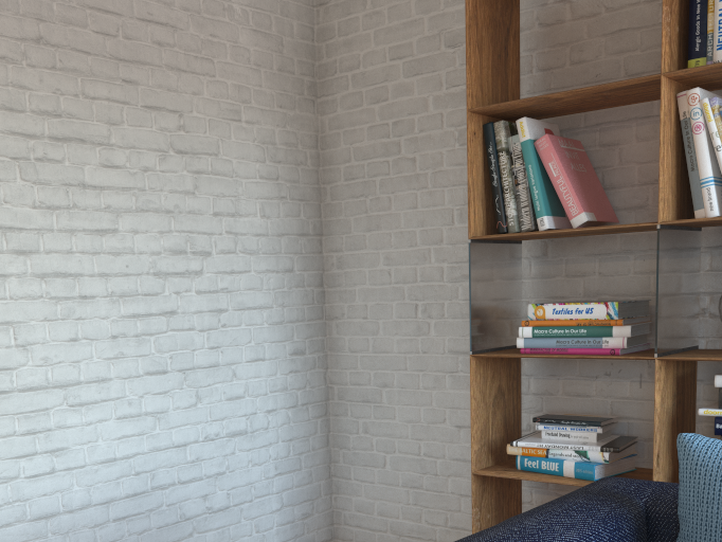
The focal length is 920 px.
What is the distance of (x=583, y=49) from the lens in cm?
349

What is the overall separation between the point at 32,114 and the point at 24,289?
57 cm

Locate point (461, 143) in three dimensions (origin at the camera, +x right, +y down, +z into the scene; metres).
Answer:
(0.39, -0.49, 3.80)

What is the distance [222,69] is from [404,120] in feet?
2.49

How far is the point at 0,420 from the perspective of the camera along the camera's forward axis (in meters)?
2.91

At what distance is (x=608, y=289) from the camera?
3411 mm

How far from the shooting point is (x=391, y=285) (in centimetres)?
401

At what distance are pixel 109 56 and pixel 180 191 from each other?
20.6 inches

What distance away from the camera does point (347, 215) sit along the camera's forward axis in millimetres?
4149

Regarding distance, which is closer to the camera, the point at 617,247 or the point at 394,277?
the point at 617,247

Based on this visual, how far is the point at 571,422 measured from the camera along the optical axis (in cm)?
317

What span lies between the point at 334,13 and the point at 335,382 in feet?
5.17

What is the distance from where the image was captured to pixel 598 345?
3071 millimetres

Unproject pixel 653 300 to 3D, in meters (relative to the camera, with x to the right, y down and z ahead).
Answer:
(1.02, 0.11, 3.31)

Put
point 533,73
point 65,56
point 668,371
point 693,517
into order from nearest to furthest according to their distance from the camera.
point 693,517 → point 668,371 → point 65,56 → point 533,73

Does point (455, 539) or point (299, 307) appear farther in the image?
point (299, 307)

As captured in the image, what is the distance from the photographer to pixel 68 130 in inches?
126

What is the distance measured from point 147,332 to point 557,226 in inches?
59.4

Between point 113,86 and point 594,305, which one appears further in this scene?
point 113,86

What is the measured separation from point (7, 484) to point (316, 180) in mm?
1939

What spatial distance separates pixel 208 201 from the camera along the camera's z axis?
145 inches

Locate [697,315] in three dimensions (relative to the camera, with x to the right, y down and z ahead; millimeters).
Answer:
(1114, 155, 3147)

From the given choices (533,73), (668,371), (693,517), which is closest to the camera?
(693,517)
